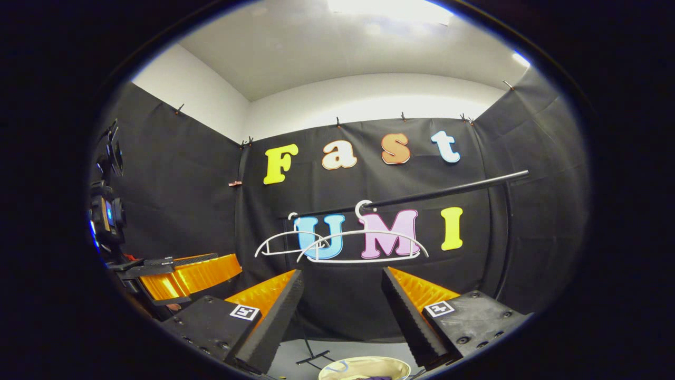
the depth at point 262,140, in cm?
117.9 cm
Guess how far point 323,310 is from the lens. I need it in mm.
829 mm
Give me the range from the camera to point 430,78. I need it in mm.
1445 mm
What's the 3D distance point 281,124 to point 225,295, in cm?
178.8 cm
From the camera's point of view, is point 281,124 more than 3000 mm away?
no
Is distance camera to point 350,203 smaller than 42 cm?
no
